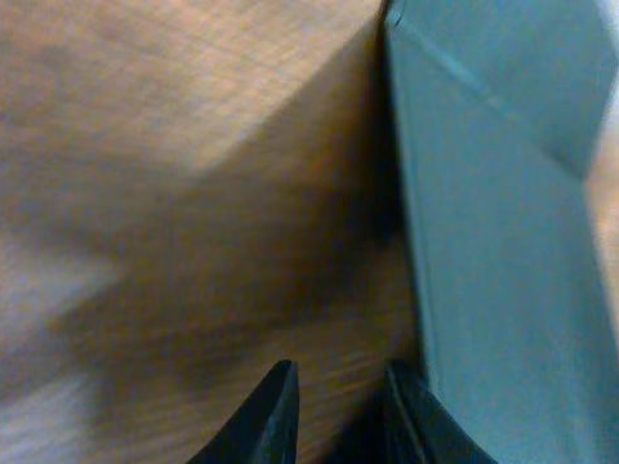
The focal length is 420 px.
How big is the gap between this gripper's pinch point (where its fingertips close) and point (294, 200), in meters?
0.045

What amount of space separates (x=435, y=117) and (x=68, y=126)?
10.5 cm

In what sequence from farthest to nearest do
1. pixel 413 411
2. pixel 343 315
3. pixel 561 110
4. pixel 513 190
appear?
1. pixel 561 110
2. pixel 513 190
3. pixel 343 315
4. pixel 413 411

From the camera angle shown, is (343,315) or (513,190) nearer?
(343,315)

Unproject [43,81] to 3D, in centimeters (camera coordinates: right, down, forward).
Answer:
(-4.2, -2.4, 7.0)

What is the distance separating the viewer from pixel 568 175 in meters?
0.238

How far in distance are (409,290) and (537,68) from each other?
122 mm

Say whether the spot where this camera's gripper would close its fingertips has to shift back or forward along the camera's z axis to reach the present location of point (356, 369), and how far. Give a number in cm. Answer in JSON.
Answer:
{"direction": "forward", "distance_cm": 4.7}

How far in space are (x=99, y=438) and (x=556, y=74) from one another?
232 millimetres

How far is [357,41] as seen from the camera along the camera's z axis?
110mm

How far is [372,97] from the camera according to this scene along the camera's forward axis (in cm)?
11.7

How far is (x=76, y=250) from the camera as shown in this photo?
79 millimetres

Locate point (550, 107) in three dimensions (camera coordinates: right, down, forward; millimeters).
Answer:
(122, -63, 202)

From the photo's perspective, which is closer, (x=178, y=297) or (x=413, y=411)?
(x=413, y=411)

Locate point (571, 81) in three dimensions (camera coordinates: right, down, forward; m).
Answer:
(0.140, -0.080, 0.211)

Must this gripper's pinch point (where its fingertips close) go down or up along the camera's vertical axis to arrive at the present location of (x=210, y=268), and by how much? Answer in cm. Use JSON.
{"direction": "up", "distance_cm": 2.6}

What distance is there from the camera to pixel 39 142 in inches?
2.83

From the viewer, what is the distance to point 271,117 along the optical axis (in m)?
0.098

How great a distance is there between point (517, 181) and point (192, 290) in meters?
0.154

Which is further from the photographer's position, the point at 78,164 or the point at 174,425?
the point at 174,425

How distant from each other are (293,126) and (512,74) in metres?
0.120

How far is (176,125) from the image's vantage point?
0.279 feet

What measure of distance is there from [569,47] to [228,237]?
202 mm

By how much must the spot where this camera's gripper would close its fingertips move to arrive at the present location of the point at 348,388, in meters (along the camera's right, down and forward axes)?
(0.007, 0.019, 0.046)

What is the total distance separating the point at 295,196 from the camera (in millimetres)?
108

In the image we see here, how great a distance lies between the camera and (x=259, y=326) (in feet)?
0.363

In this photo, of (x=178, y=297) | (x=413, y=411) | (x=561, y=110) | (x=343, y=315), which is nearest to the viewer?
(x=413, y=411)
